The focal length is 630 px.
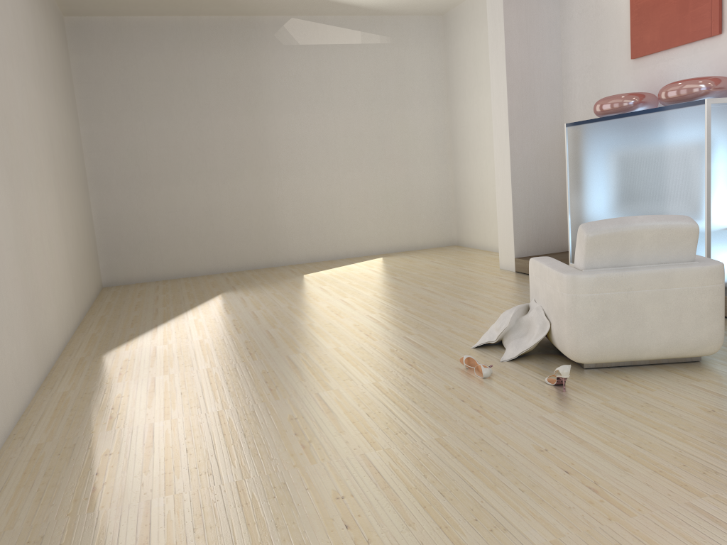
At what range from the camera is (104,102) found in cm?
843

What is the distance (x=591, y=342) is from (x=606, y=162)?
2586mm

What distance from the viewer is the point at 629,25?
6008mm

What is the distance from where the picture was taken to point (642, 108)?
549 cm

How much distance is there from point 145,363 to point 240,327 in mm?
1077

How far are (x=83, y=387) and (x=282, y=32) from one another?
651cm

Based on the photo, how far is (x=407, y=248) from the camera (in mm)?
10007

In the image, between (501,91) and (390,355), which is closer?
(390,355)

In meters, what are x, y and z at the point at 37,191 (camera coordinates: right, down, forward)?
(-2.57, -0.64, 4.95)

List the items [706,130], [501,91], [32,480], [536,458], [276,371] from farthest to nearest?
[501,91], [706,130], [276,371], [32,480], [536,458]

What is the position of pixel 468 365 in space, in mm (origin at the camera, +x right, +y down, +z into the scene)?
(644, 566, 3849)

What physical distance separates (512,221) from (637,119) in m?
2.17

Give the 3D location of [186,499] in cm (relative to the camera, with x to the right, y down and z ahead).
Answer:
(-70, 90, 249)

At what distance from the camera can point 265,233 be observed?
929 cm

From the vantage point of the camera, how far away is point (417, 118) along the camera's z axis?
9799mm

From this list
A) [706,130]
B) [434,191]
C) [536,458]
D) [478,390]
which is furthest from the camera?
[434,191]

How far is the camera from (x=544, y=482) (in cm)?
240

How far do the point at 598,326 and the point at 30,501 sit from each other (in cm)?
290

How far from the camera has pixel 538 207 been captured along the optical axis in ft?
23.6

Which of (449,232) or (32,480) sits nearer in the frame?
(32,480)

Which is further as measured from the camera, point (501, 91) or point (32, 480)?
point (501, 91)

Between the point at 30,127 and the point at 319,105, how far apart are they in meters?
4.93

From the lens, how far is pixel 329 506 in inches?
92.5
